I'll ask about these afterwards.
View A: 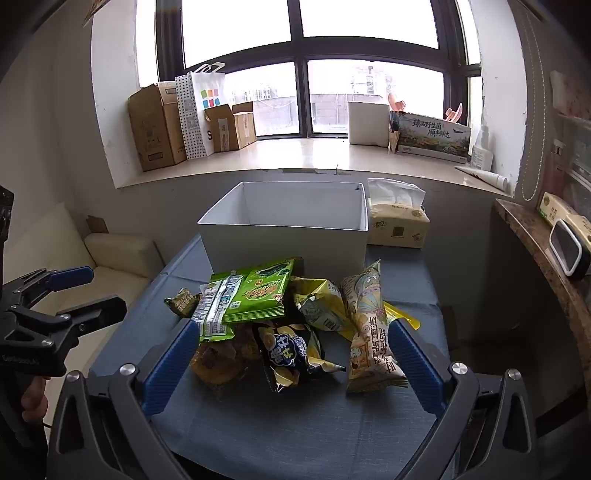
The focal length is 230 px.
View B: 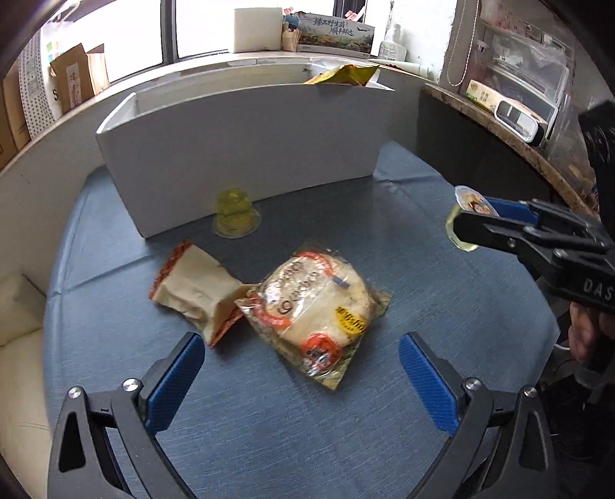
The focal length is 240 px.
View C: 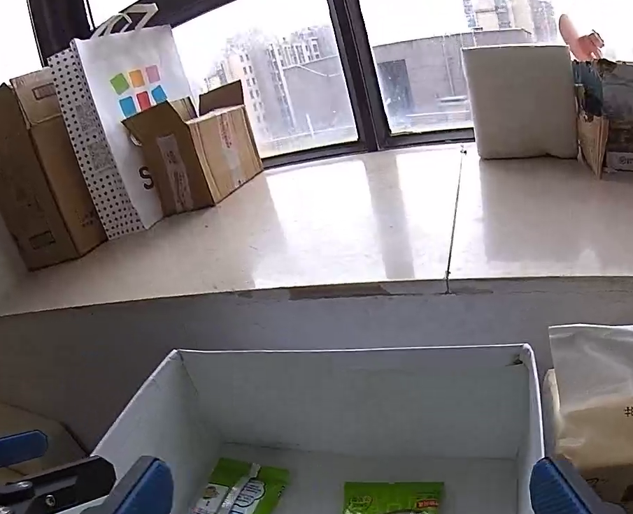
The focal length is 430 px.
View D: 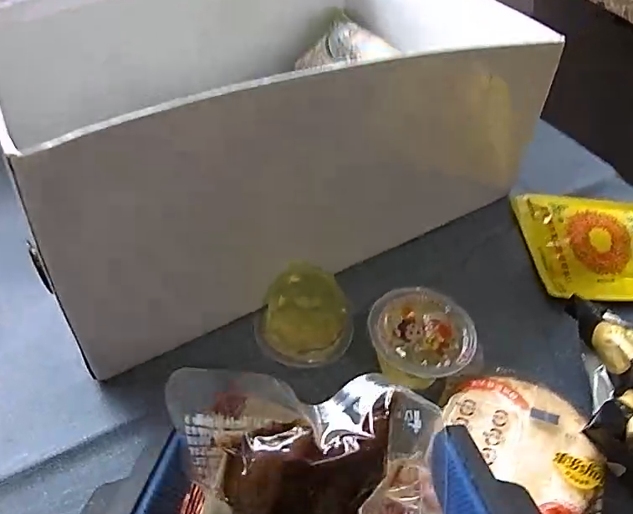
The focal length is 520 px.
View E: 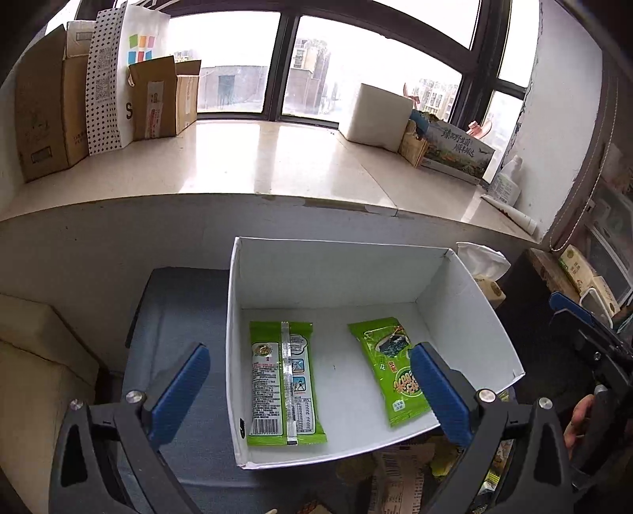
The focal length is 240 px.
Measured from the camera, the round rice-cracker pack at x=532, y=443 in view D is 0.181 m away.
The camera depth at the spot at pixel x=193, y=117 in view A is 0.753 m.
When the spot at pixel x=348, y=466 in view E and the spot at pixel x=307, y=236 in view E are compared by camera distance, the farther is the spot at pixel x=307, y=236 in view E.
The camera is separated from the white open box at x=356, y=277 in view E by 0.304 m.
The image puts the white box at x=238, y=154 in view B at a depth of 0.184 m.
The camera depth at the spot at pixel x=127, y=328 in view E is 0.431 m.
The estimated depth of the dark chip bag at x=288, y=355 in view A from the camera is 0.247 m.
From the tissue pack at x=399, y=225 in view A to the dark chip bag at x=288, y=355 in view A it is 0.347 m.
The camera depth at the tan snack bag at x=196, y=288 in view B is 0.155 m.
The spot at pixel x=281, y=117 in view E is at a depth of 0.676 m.
